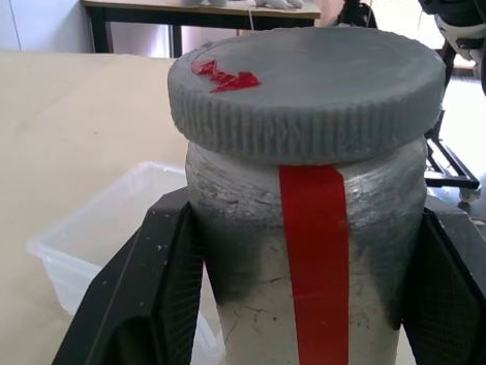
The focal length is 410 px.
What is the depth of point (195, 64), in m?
0.08
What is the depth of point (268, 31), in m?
0.10
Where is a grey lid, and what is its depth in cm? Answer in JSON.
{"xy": [343, 93], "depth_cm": 6.1}
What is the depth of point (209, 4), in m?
1.28
